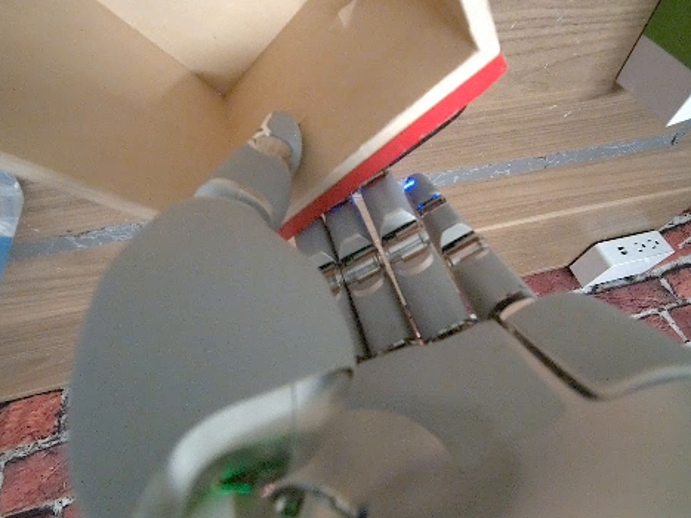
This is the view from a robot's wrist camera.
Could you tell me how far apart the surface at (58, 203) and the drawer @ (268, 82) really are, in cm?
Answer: Around 18.1 cm.
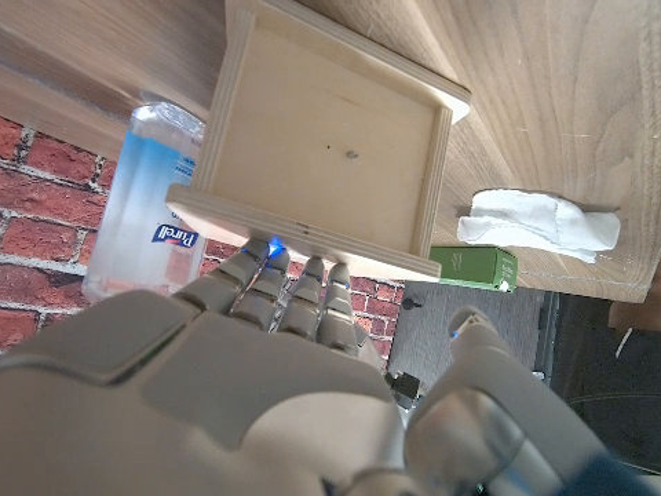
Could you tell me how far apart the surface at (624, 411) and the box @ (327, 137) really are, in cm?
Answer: Around 107.1 cm.
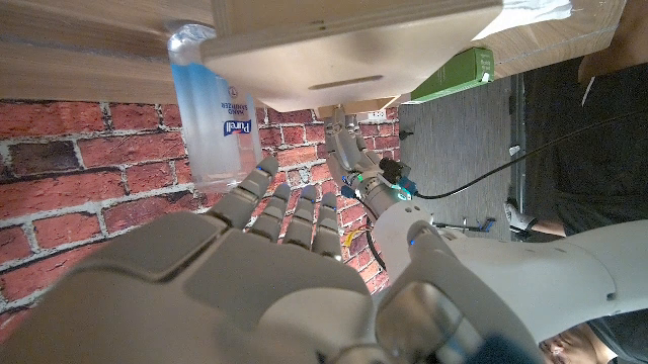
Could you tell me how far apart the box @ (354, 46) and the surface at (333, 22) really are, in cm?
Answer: Around 1.7 cm.
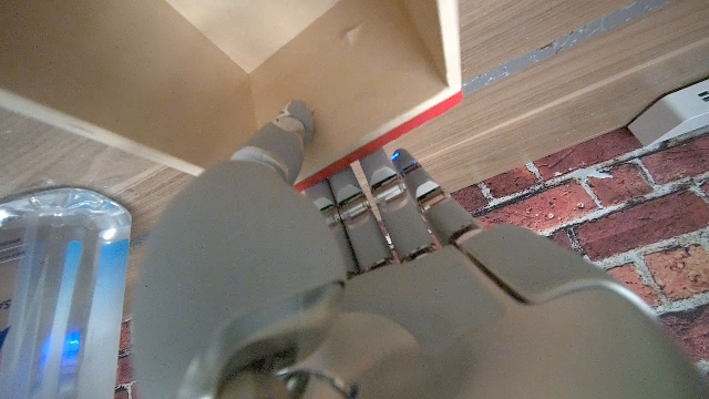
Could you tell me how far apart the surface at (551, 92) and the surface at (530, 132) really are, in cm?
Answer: Around 7.7 cm.
